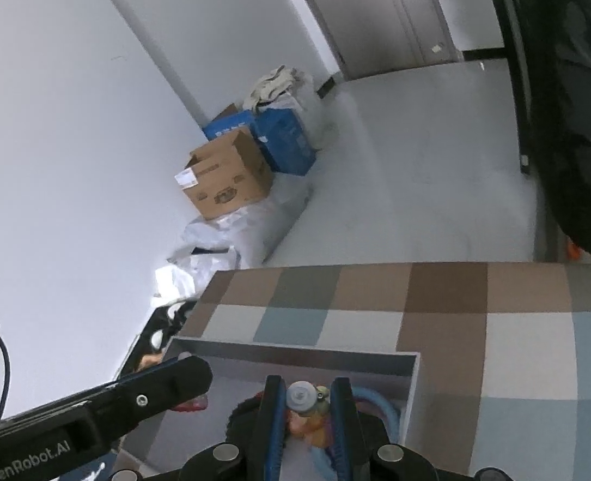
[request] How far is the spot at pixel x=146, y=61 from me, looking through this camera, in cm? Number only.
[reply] 106.3
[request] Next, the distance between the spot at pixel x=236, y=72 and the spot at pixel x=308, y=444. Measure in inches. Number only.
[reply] 65.6
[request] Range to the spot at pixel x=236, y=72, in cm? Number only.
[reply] 150.6
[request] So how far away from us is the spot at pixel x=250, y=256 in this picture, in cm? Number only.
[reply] 108.6
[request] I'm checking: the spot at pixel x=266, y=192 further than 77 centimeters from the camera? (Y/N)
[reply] Y
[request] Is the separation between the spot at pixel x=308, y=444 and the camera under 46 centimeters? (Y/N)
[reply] Y
